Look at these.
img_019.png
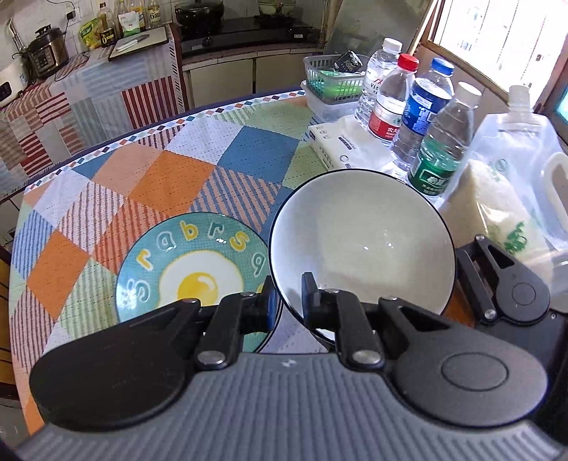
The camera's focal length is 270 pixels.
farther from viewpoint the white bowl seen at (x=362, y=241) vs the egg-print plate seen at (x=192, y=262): egg-print plate
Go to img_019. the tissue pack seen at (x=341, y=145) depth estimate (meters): 0.403
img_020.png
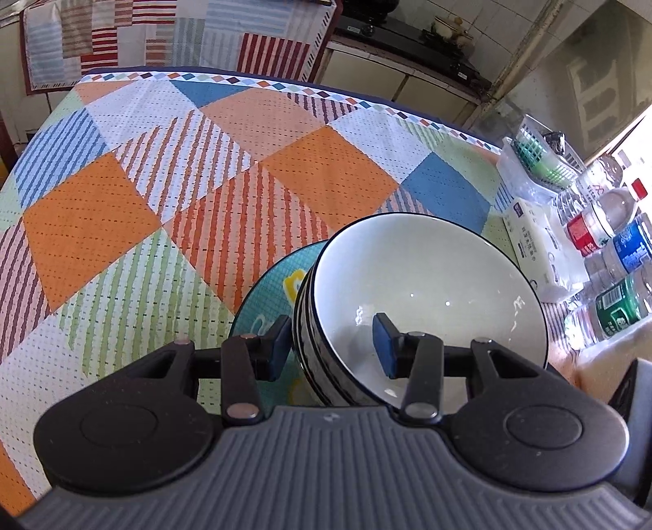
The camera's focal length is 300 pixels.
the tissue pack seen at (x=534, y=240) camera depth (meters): 0.323
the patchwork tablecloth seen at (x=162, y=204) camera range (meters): 0.238
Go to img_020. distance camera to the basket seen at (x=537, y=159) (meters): 0.375
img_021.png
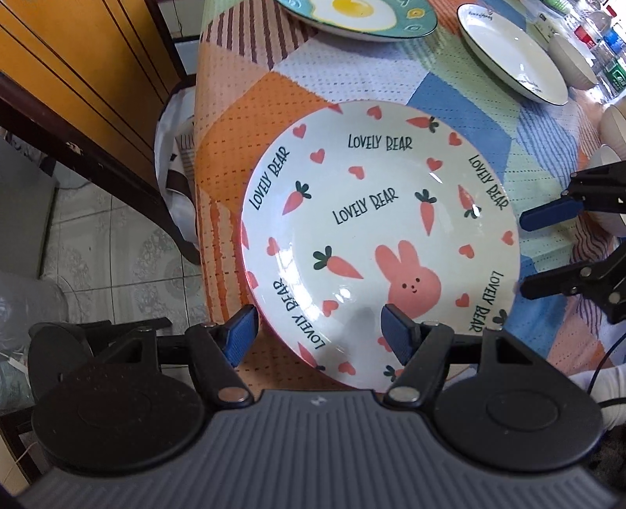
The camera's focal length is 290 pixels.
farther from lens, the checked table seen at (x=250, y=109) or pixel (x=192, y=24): pixel (x=192, y=24)
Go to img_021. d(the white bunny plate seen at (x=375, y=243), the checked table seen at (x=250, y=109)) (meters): 0.145
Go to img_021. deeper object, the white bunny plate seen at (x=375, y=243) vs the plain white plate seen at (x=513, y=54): plain white plate
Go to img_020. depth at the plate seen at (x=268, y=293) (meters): 0.184
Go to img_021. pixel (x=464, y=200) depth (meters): 0.210
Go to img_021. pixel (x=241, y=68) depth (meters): 0.227
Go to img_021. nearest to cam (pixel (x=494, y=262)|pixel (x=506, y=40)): pixel (x=494, y=262)
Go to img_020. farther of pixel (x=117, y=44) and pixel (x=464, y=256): pixel (x=117, y=44)
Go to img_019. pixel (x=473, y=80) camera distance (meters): 0.586
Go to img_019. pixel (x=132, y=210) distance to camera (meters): 0.377
